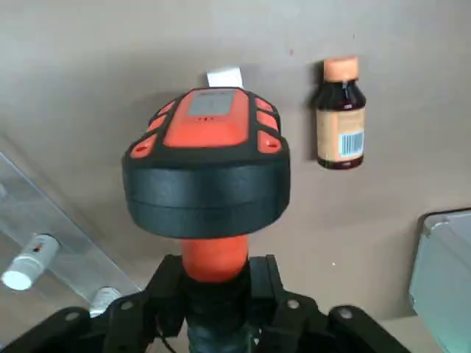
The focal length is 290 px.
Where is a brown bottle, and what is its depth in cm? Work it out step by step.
Position in the image: (341, 104)
Opposite edges: (341, 58), (341, 168)
Apparent size = 168 − 58 = 110 px
Real size ≈ 9.9 cm
Depth = focal length × real size / apparent size = 290 × 9.9 / 110 = 26.1 cm
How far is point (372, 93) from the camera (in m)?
0.28
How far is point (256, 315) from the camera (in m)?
0.11
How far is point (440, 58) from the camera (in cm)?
27.0
